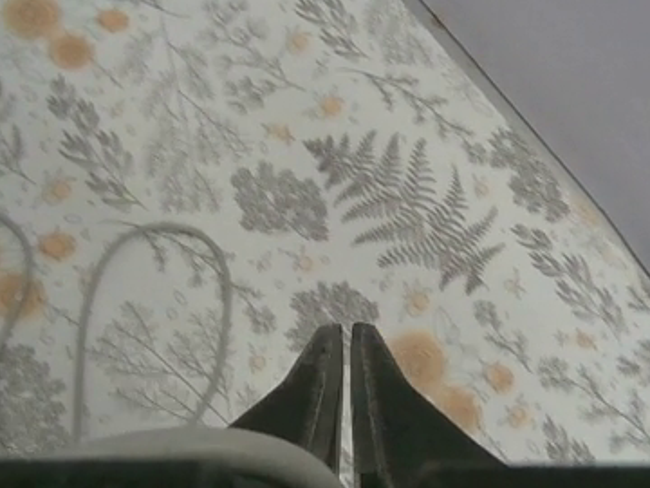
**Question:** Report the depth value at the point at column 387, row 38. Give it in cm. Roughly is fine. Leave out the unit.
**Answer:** 55

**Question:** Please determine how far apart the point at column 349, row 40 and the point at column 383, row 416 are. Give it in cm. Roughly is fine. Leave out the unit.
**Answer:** 48

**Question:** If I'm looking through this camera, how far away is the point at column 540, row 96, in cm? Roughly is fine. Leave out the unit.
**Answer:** 54

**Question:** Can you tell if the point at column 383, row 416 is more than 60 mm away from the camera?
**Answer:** yes

